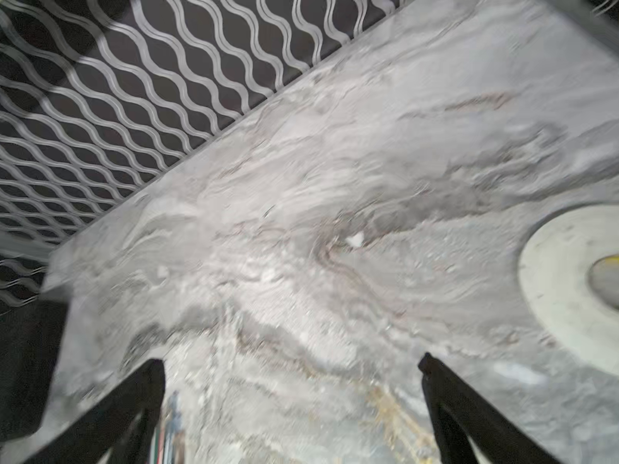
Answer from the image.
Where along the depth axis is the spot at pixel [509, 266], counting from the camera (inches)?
9.8 in

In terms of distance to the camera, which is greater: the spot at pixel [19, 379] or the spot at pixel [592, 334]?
the spot at pixel [19, 379]

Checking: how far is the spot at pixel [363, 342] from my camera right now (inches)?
11.1 in

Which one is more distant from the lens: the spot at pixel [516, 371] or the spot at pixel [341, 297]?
the spot at pixel [341, 297]

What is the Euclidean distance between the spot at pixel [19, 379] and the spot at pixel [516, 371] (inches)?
30.4 in

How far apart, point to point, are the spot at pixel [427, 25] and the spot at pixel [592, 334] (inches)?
15.6 in

